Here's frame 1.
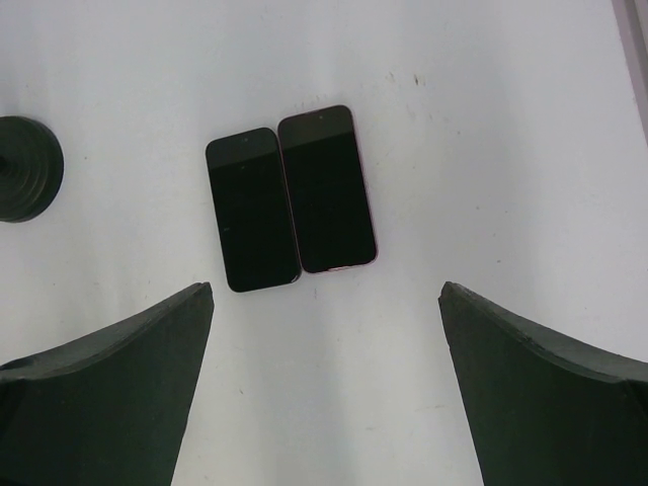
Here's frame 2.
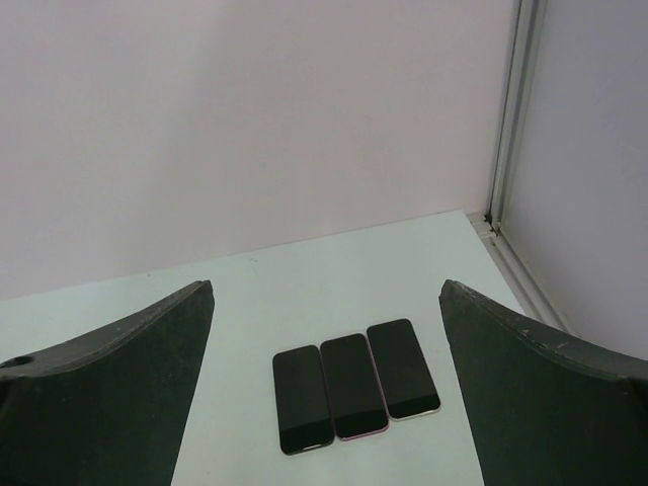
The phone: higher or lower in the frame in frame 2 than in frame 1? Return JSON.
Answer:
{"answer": "lower"}
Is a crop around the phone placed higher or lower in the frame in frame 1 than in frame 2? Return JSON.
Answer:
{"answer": "higher"}
